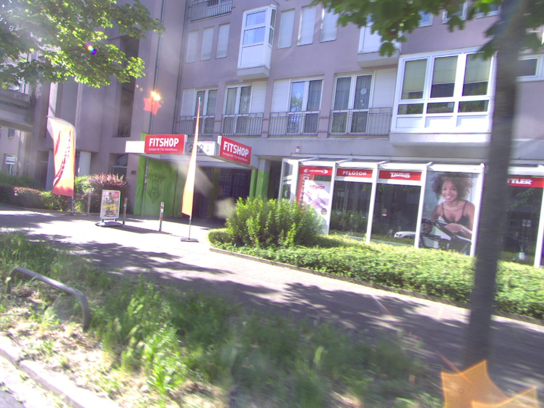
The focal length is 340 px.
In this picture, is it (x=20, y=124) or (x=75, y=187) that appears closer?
(x=75, y=187)

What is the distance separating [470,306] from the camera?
17.6 ft

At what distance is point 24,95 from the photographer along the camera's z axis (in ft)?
65.9

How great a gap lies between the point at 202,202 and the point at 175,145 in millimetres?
6694

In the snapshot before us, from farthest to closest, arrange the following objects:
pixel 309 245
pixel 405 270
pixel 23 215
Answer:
pixel 23 215, pixel 309 245, pixel 405 270

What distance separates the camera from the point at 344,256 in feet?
21.6

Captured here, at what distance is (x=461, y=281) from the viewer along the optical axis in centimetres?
559

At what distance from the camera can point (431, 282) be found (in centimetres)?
575

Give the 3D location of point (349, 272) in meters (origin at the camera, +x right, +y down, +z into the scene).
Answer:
(1.47, 1.27, 6.42)

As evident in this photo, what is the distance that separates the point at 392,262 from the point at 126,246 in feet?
19.0

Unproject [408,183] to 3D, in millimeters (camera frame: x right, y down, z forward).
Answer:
(3949, -568, 9779)

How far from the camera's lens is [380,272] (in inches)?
243

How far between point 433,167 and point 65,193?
12.6m

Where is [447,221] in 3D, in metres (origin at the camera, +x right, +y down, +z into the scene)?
(4.78, 0.47, 9.22)

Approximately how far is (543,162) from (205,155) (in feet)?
34.2

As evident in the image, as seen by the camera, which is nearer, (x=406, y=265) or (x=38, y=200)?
(x=406, y=265)

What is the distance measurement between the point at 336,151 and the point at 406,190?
13.7 feet

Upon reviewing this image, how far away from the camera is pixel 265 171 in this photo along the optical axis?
14530 mm

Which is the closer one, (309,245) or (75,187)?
(309,245)

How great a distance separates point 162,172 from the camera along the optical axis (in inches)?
656

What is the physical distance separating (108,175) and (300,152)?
32.3ft

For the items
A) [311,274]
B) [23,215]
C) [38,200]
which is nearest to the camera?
[311,274]

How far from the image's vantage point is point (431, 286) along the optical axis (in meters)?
5.74
